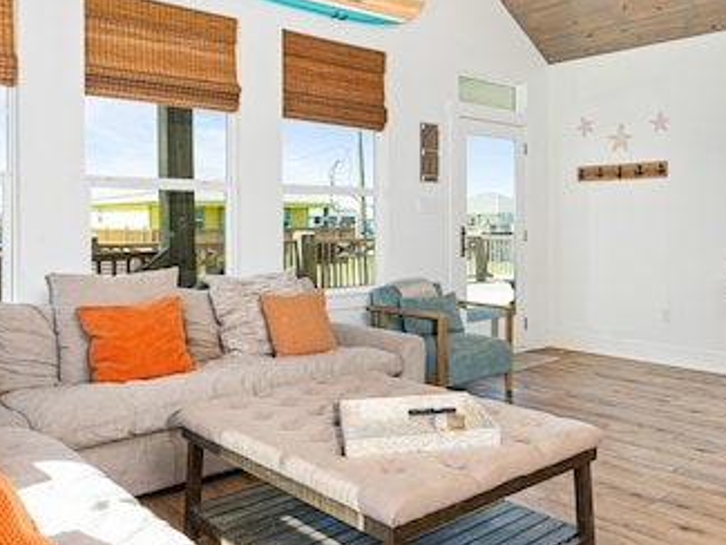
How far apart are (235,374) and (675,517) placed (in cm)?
203

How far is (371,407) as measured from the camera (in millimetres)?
2580

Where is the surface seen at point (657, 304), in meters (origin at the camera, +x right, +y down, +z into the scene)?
(2.39, 0.27, 5.47)

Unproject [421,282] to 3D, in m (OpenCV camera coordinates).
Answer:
(0.42, 0.07, 4.94)

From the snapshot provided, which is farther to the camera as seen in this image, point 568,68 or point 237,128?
point 568,68

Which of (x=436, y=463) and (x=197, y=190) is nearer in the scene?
(x=436, y=463)

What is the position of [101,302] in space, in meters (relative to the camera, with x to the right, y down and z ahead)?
(-1.20, 0.13, 3.68)

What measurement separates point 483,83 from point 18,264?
363 centimetres

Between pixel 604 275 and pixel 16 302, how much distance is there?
4259 mm

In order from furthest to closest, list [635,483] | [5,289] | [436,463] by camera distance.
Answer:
1. [5,289]
2. [635,483]
3. [436,463]

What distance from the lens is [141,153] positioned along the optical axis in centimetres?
423

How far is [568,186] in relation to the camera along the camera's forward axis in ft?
20.2

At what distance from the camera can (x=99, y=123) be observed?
13.3 ft

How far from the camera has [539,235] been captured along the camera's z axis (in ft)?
20.3

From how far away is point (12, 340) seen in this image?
3.42m

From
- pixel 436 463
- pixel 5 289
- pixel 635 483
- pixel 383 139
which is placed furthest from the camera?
pixel 383 139

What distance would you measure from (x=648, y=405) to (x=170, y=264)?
3027 mm

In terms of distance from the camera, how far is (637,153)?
5.53m

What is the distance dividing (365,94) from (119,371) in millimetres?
2501

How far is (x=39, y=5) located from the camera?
3757 mm

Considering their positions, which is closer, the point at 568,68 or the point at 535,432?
the point at 535,432

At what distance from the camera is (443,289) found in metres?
5.42

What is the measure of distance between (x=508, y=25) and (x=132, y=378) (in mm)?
4131
